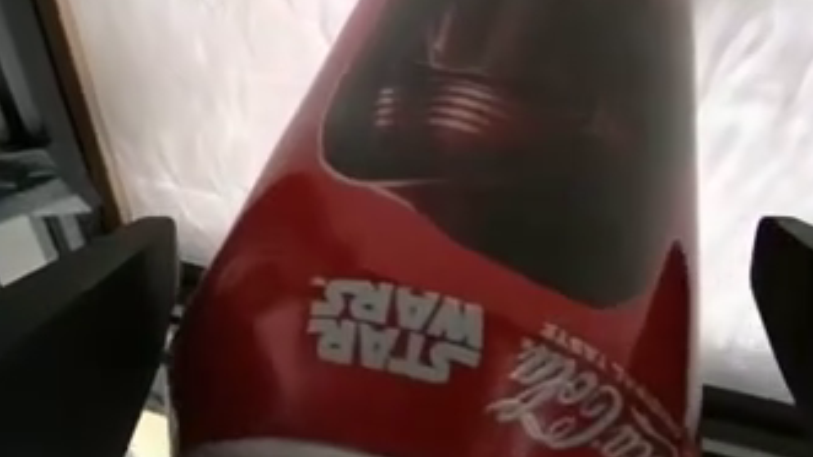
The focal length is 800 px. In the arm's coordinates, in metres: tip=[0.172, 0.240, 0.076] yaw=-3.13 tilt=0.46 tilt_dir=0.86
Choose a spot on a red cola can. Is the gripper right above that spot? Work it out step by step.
Red cola can: at (504, 128)
Spot straight below the gripper: (456, 249)
Gap right in the picture ≈ 0.003 m
Gap up in the picture ≈ 0.018 m
Picture right, in the arm's axes = (cos(yaw), sin(yaw)) = (cos(-3.13), sin(-3.13)) = (-1.000, -0.012)
Picture up, in the arm's axes = (-sin(yaw), cos(yaw)) = (0.012, -1.000)
Move = gap right · picture right + gap up · picture up = 0.003 · (-1.000, -0.012) + 0.018 · (0.012, -1.000) = (-0.003, -0.018) m
New position = tip + move = (0.172, 0.240) + (-0.003, -0.018) = (0.169, 0.222) m
Distance to move = √((-0.003)² + (-0.018)²) = 0.018 m
Lined up (within 0.02 m)? 0.018 < 0.02, so yes
